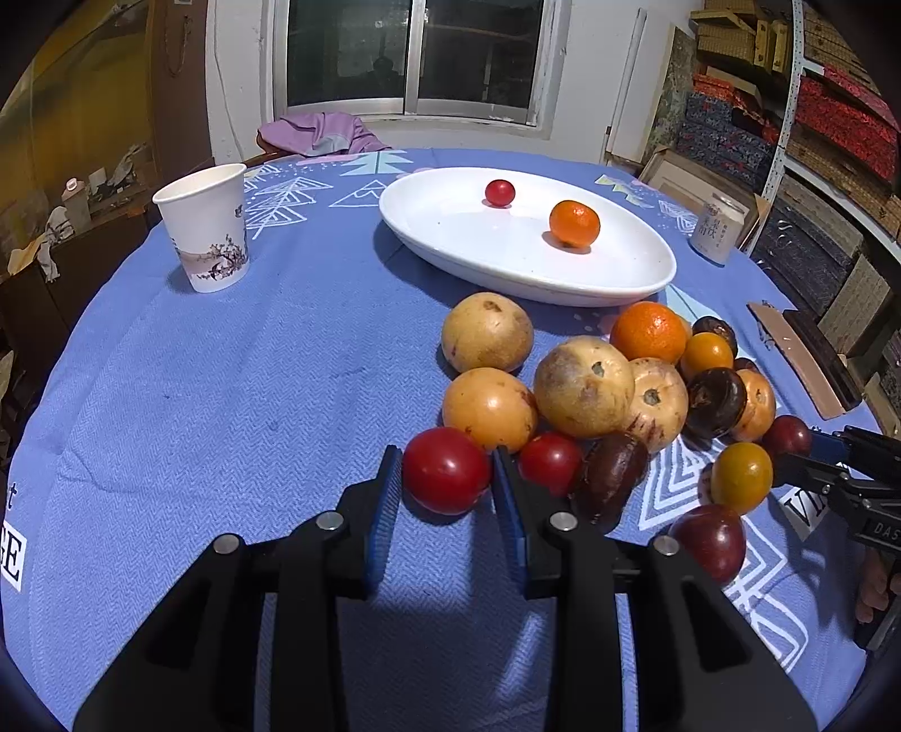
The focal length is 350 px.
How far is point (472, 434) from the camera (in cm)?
13.2
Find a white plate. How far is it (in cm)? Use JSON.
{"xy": [439, 214], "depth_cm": 29.6}
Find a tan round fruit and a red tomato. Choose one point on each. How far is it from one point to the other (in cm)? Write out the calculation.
Tan round fruit: pixel (583, 382), depth ≈ 11.8 cm
Red tomato: pixel (445, 468), depth ≈ 10.9 cm
Difference in the image plane ≈ 5.7 cm
Depth difference = 11.8 - 10.9 = 0.9 cm
Total distance = √(difference in the image plane² + depth difference²) = √(5.7² + 0.9²) = 5.8 cm
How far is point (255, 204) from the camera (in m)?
0.33
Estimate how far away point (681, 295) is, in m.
0.27
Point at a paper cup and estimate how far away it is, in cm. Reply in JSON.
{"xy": [201, 206], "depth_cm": 16.3}
